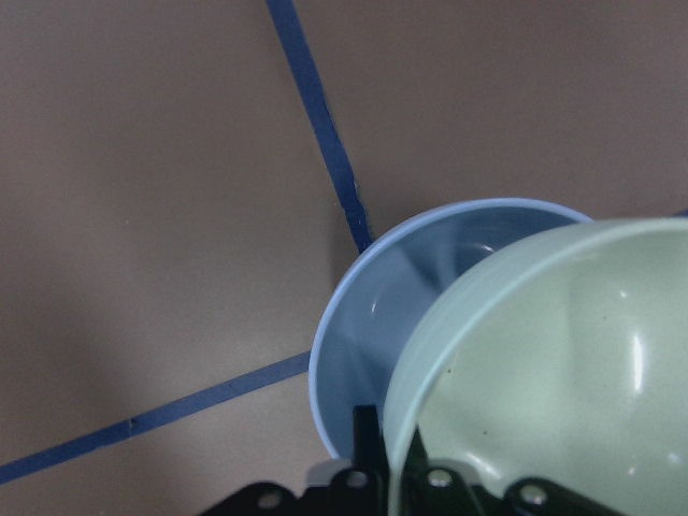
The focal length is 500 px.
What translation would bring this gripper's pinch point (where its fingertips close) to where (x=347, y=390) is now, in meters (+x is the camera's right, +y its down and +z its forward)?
(-0.011, 0.002, 0.065)

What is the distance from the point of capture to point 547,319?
16.8cm

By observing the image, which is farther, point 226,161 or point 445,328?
point 226,161

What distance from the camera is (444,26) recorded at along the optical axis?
210 mm

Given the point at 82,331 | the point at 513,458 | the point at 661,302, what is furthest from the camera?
the point at 82,331

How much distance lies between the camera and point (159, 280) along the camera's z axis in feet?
0.764

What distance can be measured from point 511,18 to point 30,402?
0.939 ft

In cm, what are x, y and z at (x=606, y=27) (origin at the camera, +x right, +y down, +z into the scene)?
(11.2, -9.9, 21.4)

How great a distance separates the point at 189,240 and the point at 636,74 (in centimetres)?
21.3

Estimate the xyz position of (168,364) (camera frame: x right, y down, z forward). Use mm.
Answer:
(-87, 53, 246)

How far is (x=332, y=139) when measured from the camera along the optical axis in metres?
0.220

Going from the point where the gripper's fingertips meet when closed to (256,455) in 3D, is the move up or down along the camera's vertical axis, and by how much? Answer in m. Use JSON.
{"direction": "down", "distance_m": 0.047}

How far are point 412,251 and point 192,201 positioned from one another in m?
0.101

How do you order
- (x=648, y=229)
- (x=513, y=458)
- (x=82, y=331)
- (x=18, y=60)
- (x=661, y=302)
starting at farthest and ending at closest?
(x=82, y=331), (x=18, y=60), (x=513, y=458), (x=661, y=302), (x=648, y=229)

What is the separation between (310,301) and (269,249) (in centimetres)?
3.2

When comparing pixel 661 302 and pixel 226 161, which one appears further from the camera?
pixel 226 161

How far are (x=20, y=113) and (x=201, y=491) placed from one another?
0.669ft

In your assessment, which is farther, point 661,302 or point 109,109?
point 109,109

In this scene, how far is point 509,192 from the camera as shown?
0.762ft

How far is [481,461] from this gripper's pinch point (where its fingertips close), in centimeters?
4.3

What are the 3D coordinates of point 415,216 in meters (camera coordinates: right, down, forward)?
(0.030, -0.018, 0.219)

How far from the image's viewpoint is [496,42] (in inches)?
8.37

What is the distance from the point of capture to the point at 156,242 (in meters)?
0.228

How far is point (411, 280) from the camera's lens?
0.232 metres

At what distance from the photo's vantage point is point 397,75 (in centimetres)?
21.4

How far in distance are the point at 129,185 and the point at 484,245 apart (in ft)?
0.528

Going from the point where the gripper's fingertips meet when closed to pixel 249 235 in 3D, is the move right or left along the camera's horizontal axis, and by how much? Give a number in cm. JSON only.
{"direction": "left", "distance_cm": 5.6}
